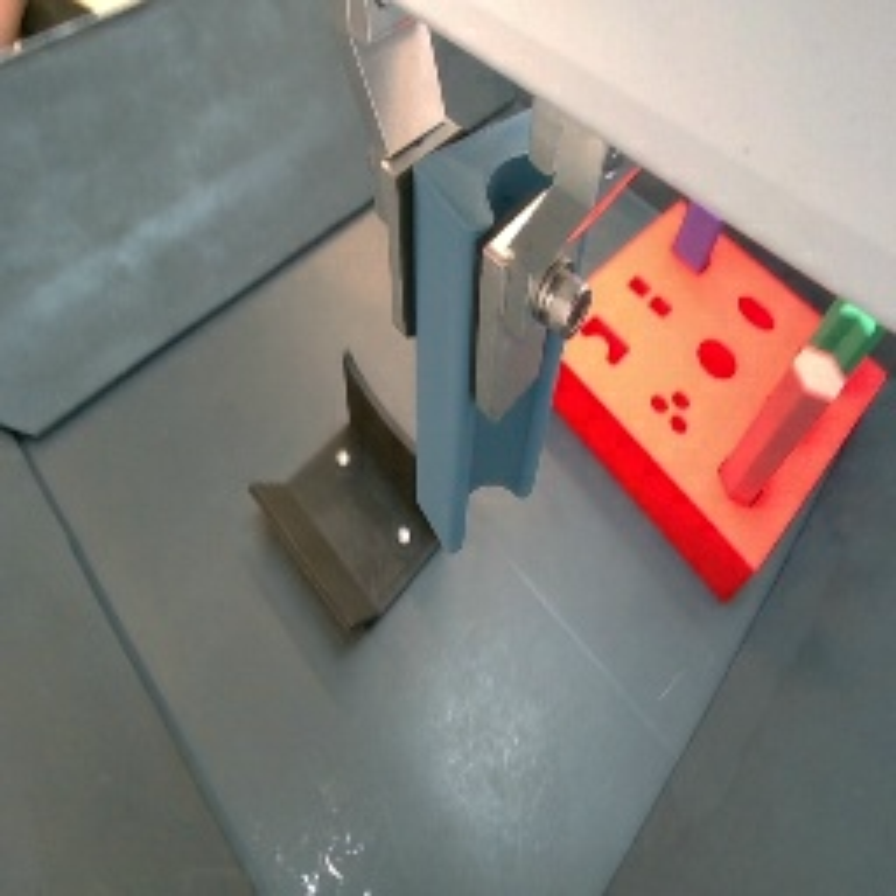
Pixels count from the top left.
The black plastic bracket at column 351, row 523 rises 5.1 cm from the table.
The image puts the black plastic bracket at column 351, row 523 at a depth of 44.6 cm.
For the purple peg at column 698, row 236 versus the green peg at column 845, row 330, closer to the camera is the green peg.
